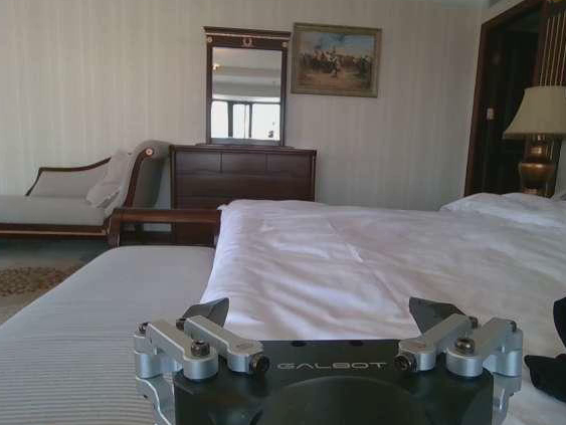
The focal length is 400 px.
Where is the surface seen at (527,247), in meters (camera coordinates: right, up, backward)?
(0.619, -0.089, -0.973)

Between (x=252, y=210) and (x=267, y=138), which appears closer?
(x=252, y=210)

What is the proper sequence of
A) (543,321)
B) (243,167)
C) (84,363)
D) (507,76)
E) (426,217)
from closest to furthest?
(543,321) → (84,363) → (426,217) → (243,167) → (507,76)

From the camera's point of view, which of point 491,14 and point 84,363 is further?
point 491,14

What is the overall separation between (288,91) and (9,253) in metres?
2.58

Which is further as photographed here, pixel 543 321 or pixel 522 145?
pixel 522 145

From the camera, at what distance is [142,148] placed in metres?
2.86

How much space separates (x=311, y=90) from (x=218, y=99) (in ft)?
2.74

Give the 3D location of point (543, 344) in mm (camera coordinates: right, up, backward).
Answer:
(339, -172, -498)

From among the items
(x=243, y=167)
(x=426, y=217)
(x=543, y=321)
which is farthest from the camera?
(x=243, y=167)

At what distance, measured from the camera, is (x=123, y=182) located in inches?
113.97

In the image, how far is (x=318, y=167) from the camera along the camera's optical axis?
371.5cm

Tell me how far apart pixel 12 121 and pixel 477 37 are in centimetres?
423.7

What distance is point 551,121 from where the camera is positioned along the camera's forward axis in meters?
2.34

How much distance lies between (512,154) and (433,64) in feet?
3.65

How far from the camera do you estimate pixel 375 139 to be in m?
3.72

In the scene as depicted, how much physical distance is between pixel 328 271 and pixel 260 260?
163mm

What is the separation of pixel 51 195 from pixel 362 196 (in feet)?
8.99

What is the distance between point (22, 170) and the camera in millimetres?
3537

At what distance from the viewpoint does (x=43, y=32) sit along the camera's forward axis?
3393 mm

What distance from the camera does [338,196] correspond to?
12.355 feet

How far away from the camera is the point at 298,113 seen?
3630mm

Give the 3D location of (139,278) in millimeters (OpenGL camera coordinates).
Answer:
(-437, -203, -1223)
